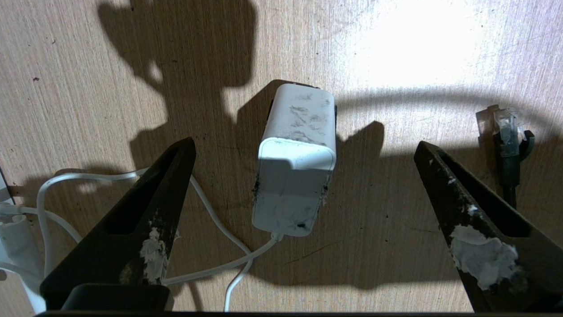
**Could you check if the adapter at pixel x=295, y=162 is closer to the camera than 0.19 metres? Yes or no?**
Yes

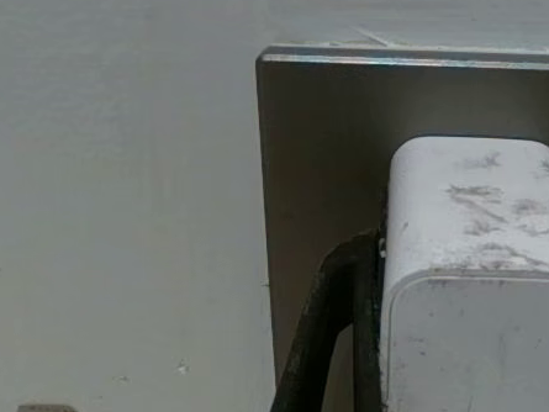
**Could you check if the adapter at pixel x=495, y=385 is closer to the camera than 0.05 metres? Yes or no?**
No

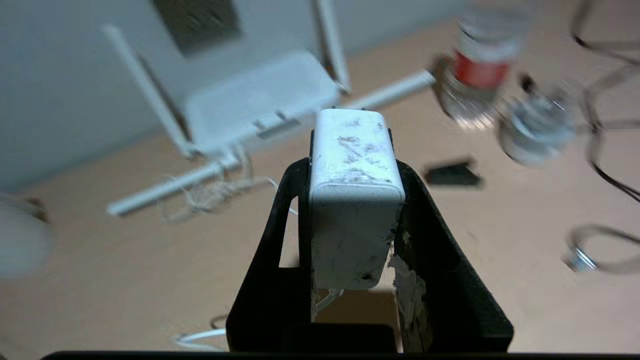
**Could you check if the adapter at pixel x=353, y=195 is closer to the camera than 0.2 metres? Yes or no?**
Yes

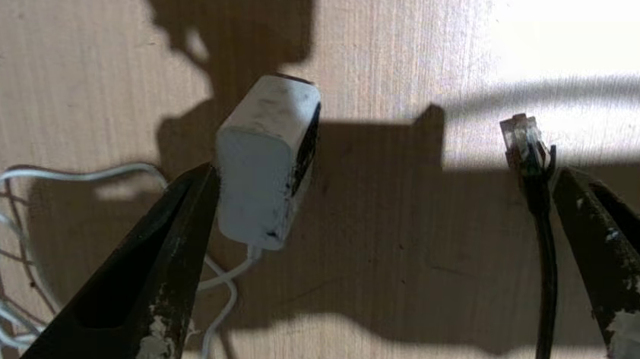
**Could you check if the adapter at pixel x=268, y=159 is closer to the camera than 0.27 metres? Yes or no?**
Yes

